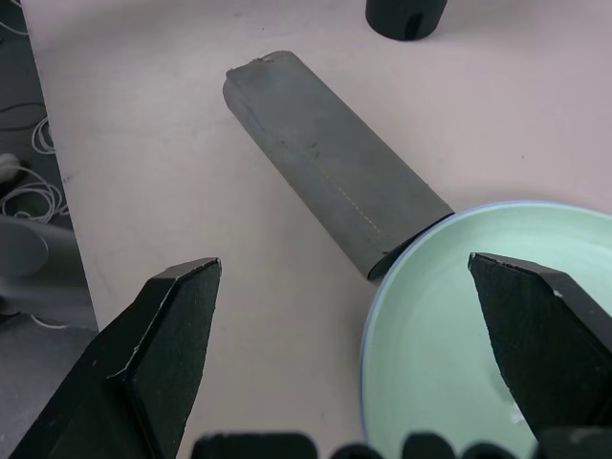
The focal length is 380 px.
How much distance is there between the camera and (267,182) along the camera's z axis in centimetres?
20.3

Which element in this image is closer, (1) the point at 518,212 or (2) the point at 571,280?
(2) the point at 571,280

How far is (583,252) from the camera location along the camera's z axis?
17.2 cm

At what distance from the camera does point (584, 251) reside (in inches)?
6.79

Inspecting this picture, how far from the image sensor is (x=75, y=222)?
184 millimetres

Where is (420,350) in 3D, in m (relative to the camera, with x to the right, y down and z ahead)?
(0.048, 0.049, 0.152)

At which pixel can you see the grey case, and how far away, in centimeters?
[329, 172], 17.8 centimeters

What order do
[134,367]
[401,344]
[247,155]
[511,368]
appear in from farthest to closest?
[247,155]
[401,344]
[511,368]
[134,367]

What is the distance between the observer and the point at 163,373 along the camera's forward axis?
0.216 ft

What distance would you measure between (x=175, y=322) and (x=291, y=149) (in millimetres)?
131

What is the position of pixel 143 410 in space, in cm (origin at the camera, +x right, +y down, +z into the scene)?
(-2.5, 2.9, 6.0)

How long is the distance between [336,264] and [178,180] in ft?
0.313

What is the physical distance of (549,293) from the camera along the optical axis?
0.070 meters

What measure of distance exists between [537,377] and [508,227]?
117 mm

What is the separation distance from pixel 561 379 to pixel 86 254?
7.27 inches

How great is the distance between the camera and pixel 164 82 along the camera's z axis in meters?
0.232

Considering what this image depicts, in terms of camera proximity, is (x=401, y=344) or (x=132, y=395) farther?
(x=401, y=344)

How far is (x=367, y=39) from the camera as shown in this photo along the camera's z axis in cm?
25.4
